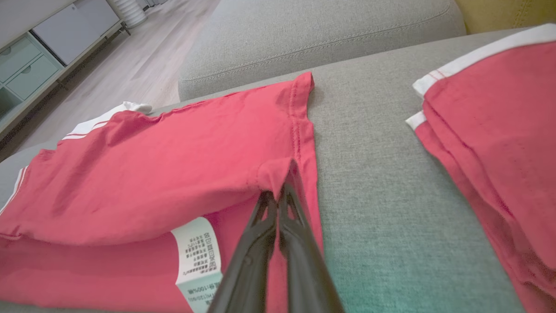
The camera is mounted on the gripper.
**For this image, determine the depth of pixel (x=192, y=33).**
roughly 181.1 cm

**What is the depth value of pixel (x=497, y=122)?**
roughly 11.7 cm

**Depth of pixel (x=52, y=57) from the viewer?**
roughly 175.1 cm

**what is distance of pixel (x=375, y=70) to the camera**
roughly 24.2 cm

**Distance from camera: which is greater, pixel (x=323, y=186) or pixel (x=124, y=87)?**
pixel (x=124, y=87)

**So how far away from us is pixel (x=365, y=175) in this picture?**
roughly 15.3 cm

